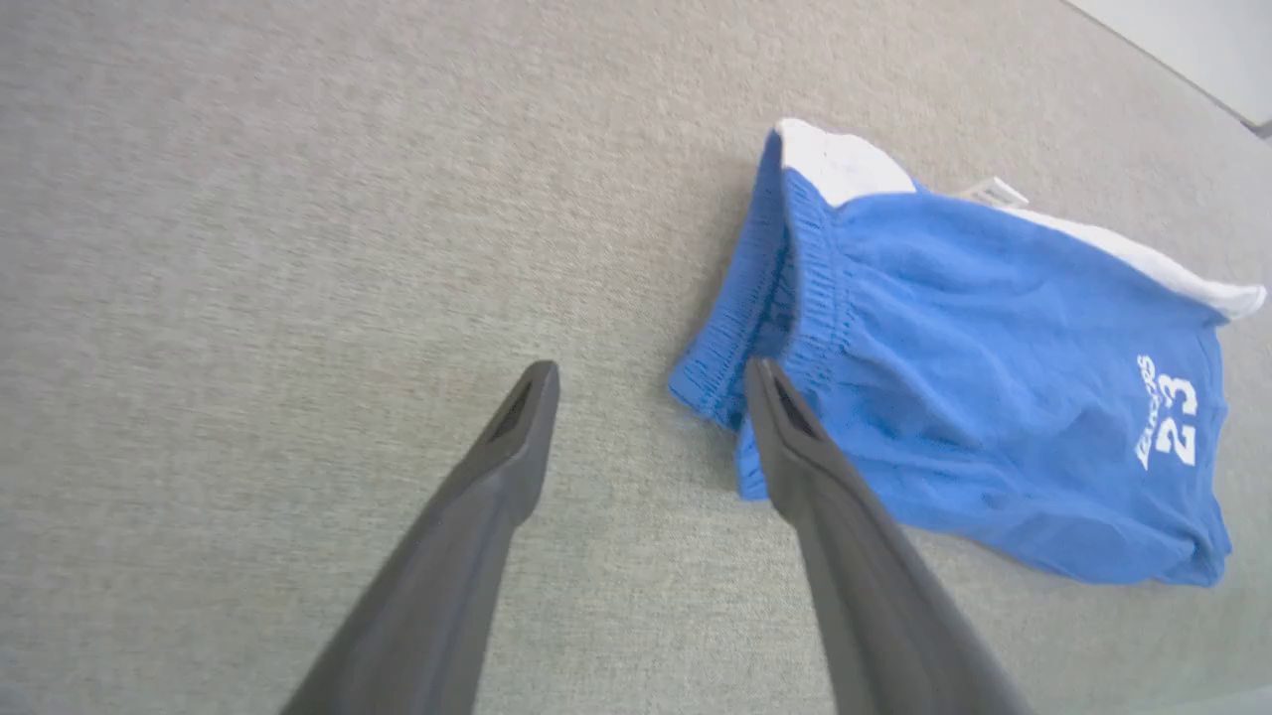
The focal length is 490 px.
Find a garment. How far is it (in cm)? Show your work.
Location: (991, 341)
Edge pixels: (927, 528), (1042, 215)
Size in the image = √((1042 - 927)² + (528 - 215)²) = 333 px
Actual size ≈ 13.8 cm
Depth = focal length × actual size / size in the image = 490 × 13.8 / 333 = 20.3 cm
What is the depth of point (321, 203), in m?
0.162
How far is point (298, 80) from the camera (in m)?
0.169
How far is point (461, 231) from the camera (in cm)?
17.2
